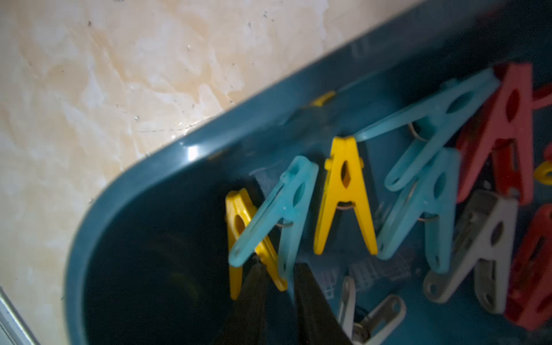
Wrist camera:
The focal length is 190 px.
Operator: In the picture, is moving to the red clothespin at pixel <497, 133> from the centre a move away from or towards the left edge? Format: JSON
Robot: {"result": "away from"}
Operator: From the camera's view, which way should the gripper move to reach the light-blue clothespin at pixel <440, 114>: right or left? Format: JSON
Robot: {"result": "right"}
